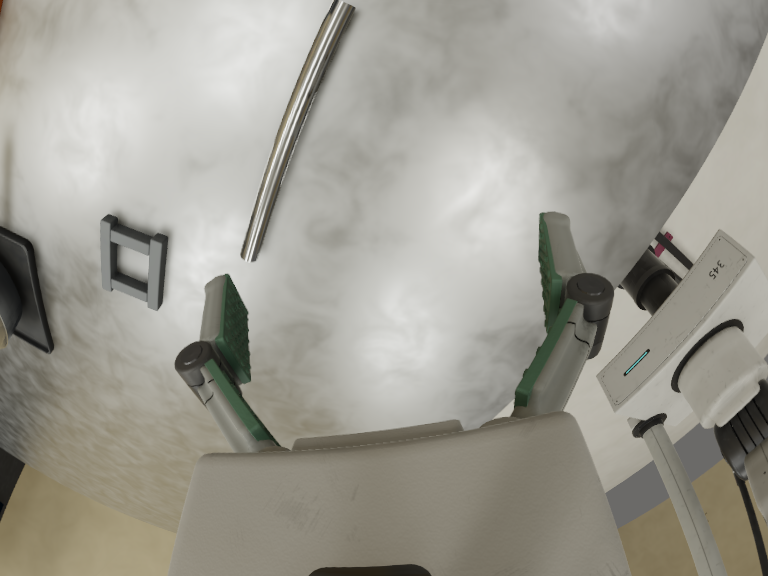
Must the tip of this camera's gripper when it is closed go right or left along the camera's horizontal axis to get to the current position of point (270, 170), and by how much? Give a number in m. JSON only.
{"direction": "left", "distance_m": 0.100}

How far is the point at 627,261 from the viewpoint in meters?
0.388

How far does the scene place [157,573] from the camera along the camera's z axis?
8.451 ft

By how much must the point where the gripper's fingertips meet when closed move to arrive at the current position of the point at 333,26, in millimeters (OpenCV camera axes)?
(-39, -194, 74)

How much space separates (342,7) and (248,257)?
0.820 feet

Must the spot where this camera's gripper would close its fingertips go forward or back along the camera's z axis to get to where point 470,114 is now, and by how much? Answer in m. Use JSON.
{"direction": "forward", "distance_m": 0.136}

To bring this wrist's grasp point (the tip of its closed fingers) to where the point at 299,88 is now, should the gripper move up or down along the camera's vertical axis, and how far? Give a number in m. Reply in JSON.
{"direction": "up", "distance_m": 0.152}

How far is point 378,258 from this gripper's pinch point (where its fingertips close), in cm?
22.3

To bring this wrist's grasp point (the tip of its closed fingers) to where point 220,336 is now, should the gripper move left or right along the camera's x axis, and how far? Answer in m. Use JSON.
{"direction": "left", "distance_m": 0.057}

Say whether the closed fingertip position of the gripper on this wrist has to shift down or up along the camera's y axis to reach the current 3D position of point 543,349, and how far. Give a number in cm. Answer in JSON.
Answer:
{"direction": "down", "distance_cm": 2.6}

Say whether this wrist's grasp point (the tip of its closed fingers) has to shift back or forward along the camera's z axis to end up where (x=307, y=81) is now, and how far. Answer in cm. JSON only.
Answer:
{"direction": "forward", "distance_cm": 10.0}

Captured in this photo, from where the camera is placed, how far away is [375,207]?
34.7 centimetres

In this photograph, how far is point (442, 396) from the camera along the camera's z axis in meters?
0.519

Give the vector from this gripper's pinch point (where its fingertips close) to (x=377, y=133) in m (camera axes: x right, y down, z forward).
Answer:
(-0.006, -0.127, 0.146)

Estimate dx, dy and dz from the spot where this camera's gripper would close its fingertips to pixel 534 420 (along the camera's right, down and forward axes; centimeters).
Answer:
(2.7, 3.4, -10.1)

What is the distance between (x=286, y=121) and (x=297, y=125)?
0.40 inches

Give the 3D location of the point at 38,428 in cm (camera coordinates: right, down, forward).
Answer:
(-100.4, 40.8, 66.3)

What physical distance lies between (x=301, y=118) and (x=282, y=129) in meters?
0.019

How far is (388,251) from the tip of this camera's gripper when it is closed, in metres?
0.219

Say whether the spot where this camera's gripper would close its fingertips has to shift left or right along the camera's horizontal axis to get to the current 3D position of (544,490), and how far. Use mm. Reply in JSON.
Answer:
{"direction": "right", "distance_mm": 25}
